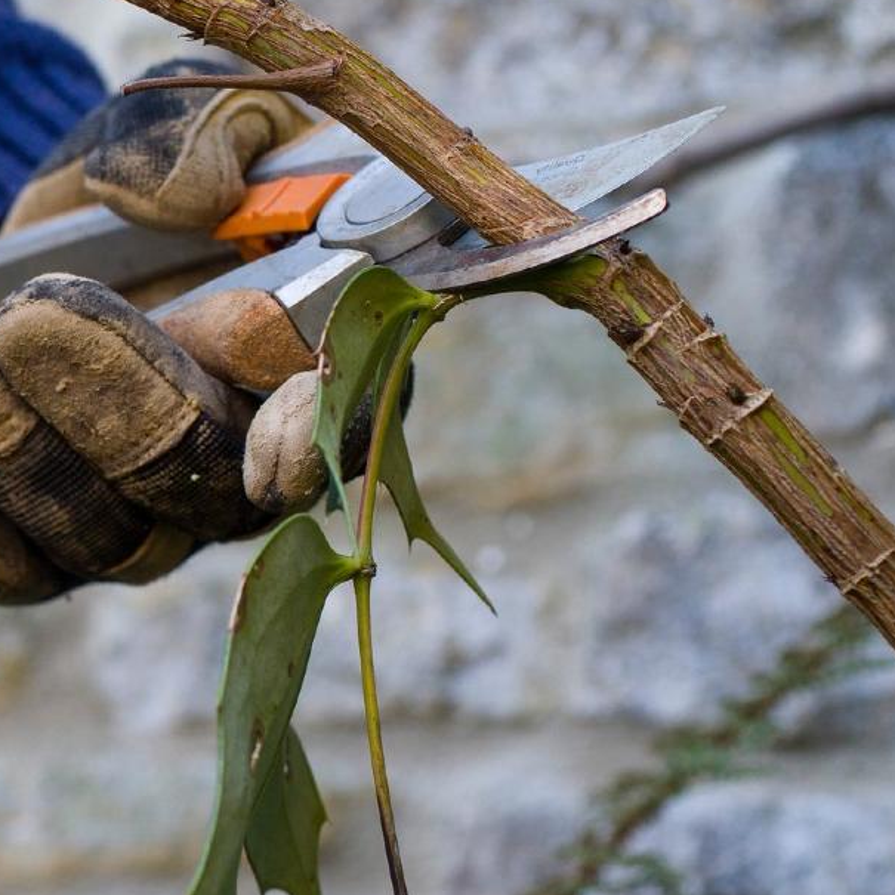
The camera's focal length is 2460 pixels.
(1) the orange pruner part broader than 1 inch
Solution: no
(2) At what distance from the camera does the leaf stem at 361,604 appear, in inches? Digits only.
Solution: 16.3
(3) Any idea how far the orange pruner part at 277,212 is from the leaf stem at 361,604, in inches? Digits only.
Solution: 5.7
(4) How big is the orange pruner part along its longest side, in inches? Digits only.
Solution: 1.3
